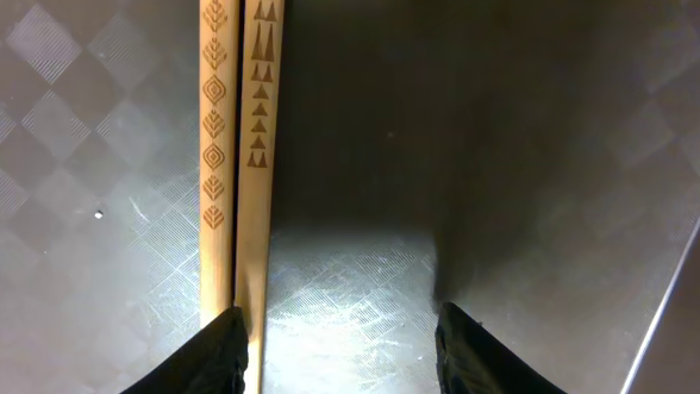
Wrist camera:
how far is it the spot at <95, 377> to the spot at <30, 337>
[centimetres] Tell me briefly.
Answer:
The distance separating the spot at <95, 377> and the spot at <30, 337> is roughly 2.2 centimetres.
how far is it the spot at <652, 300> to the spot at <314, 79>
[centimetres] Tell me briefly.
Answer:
The distance separating the spot at <652, 300> and the spot at <314, 79> is roughly 10.4 centimetres.
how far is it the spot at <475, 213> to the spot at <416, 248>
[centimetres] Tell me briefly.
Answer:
The distance separating the spot at <475, 213> and the spot at <416, 248> is roughly 1.7 centimetres.
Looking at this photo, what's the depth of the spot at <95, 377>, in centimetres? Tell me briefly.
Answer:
The spot at <95, 377> sits 11.1 centimetres from the camera.
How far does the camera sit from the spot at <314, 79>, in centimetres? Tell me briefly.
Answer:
The spot at <314, 79> sits 8.5 centimetres from the camera.
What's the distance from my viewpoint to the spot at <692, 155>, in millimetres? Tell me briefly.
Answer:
The spot at <692, 155> sits 92 millimetres from the camera.
